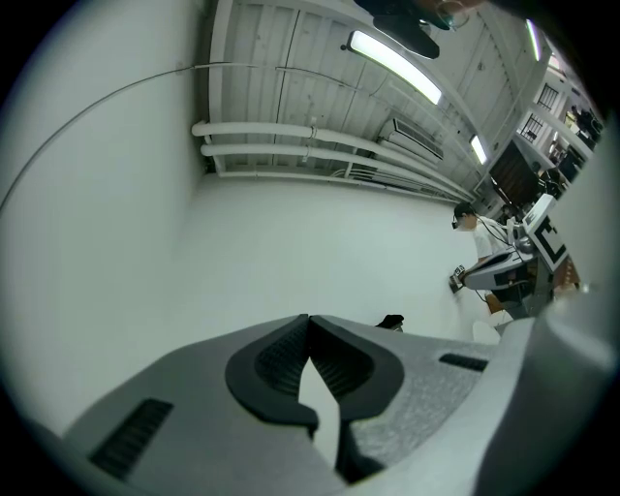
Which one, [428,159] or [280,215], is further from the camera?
[428,159]

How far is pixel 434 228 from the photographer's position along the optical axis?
1.792 meters

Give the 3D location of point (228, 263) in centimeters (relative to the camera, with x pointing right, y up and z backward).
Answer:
(-48.0, -11.2, -80.1)

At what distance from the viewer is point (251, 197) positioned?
1.197 meters

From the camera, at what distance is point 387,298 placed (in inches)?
35.57

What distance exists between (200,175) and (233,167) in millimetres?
431

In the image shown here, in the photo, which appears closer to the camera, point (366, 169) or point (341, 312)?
point (341, 312)

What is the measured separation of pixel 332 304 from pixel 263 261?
0.490 m

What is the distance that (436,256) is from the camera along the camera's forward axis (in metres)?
1.367

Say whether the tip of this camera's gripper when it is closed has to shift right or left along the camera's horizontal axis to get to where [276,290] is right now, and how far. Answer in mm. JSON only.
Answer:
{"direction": "left", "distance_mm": 188}

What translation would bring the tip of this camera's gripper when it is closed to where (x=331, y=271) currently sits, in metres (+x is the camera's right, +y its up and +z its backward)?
(0.140, -0.121, -0.829)

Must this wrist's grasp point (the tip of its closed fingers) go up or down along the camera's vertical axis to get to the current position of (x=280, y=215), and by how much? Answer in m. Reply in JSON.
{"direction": "up", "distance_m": 0.289}

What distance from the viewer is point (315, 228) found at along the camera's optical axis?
1145 millimetres

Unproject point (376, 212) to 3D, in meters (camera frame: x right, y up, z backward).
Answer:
(0.748, 0.362, -1.524)

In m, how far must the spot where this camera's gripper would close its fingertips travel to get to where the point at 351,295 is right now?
0.836

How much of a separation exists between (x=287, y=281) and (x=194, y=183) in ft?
3.797

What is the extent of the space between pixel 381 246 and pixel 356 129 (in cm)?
147.2

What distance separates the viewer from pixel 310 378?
551mm

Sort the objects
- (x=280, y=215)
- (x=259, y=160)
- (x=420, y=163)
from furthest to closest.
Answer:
(x=420, y=163) > (x=259, y=160) > (x=280, y=215)

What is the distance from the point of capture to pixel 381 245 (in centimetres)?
121.6

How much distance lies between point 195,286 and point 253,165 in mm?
1465

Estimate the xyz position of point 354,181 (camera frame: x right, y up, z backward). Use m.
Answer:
(0.540, 0.763, -1.634)

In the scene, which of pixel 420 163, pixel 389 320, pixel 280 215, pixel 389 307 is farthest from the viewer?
pixel 420 163

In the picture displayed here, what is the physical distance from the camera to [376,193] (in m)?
1.837

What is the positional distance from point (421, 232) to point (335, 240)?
131.7 centimetres

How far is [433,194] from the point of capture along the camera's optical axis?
2592 mm
